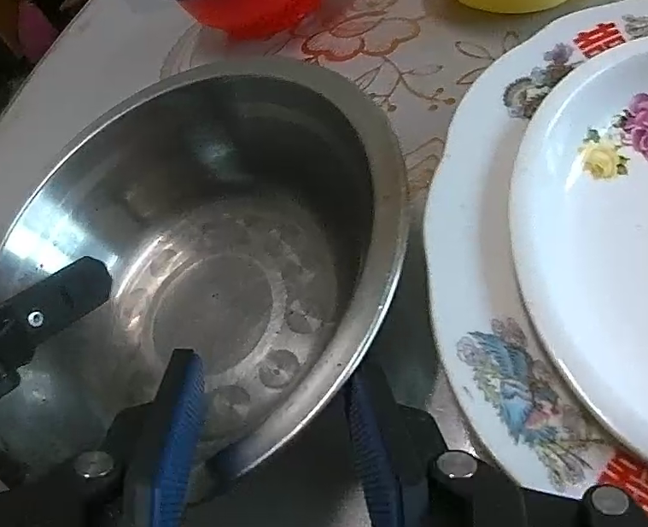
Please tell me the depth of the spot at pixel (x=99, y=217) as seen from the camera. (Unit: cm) About 21.6cm.
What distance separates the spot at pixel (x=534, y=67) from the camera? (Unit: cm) Maybe 15.9cm.
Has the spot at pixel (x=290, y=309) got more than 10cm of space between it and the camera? yes
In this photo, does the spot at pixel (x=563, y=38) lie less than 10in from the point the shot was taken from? yes
